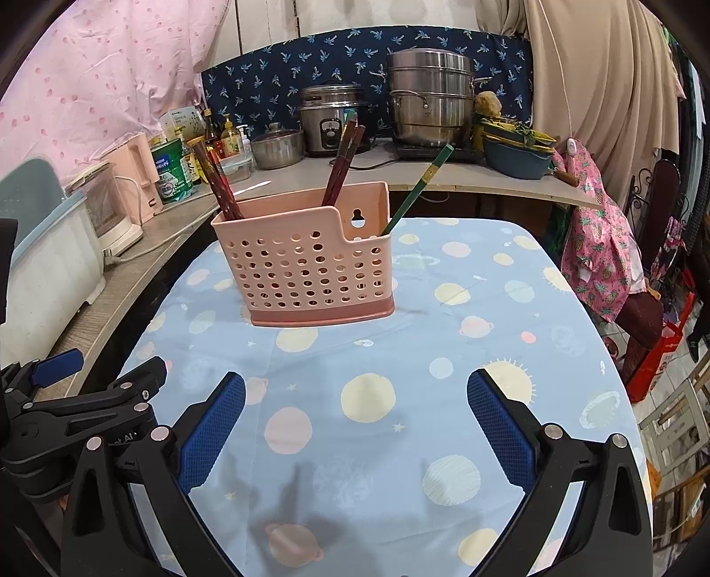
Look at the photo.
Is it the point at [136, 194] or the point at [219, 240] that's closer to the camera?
the point at [219, 240]

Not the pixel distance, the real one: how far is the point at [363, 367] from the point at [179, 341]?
26.1 centimetres

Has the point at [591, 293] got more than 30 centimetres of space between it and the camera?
yes

